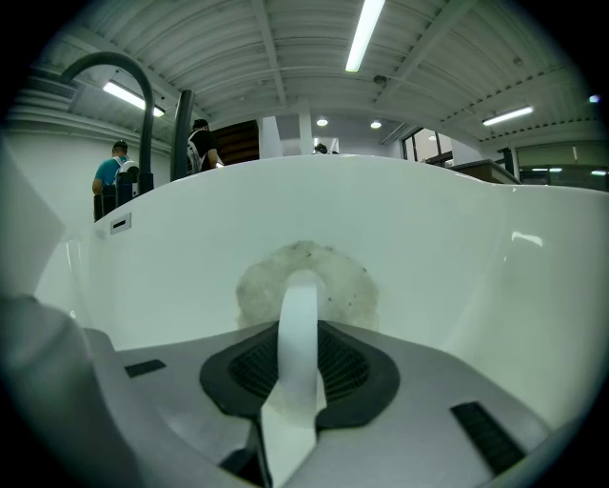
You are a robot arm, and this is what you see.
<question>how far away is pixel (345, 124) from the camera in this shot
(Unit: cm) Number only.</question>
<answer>550.0</answer>
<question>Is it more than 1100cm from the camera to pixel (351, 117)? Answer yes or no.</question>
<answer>no</answer>
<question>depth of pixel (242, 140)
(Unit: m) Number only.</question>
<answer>2.848</answer>
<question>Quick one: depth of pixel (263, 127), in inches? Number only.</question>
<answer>95.2</answer>
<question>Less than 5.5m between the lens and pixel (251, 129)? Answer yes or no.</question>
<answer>yes</answer>
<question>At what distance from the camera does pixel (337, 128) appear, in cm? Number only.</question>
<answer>580.0</answer>
